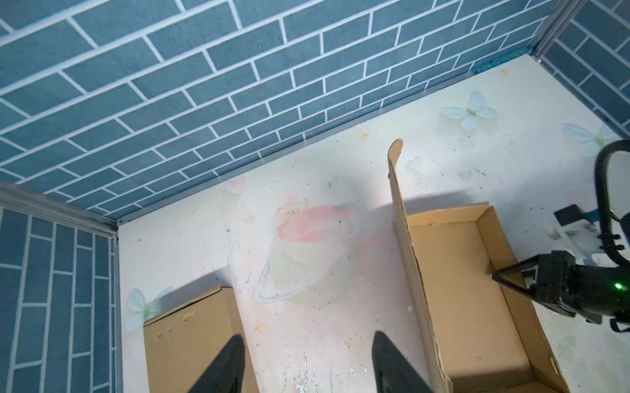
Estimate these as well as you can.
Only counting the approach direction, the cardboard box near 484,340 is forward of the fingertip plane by 180 mm.
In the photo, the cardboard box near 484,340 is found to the right of the gripper.
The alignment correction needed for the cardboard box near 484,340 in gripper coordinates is 307 mm to the right and 258 mm down.
